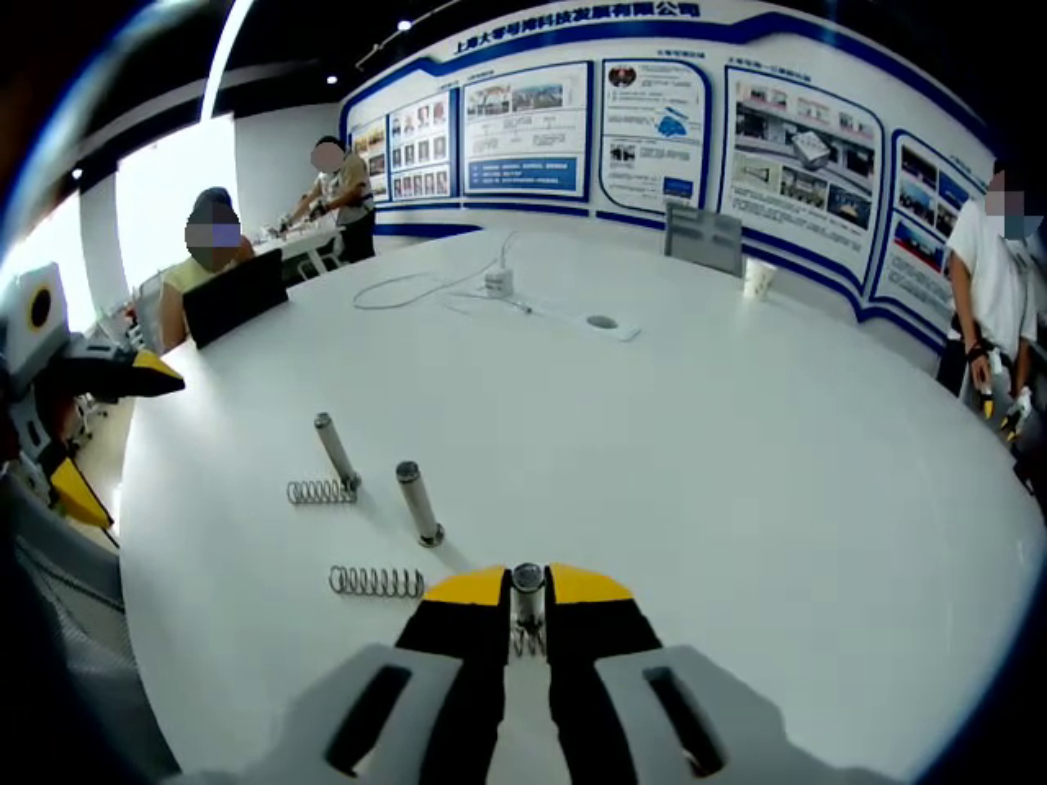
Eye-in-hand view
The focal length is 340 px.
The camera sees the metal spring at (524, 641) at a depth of 14cm.
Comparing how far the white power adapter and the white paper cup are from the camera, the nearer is the white power adapter.
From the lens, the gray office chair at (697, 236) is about 144cm away.
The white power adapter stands 4cm high.
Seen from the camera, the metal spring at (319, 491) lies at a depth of 20cm.
